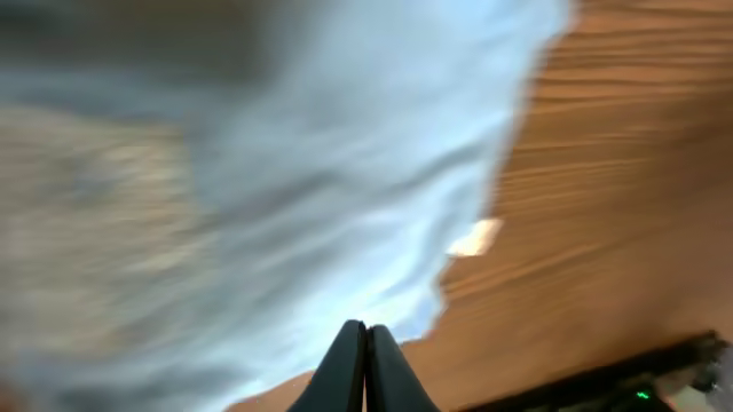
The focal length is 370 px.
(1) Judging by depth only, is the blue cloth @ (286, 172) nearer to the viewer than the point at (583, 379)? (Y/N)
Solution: Y
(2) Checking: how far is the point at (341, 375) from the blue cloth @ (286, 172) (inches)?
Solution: 5 inches
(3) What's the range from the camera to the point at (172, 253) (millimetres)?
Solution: 186 millimetres
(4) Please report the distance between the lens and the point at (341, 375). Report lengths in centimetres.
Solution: 6 centimetres
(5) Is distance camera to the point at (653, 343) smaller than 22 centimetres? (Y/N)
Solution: N
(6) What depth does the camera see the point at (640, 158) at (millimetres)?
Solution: 239 millimetres
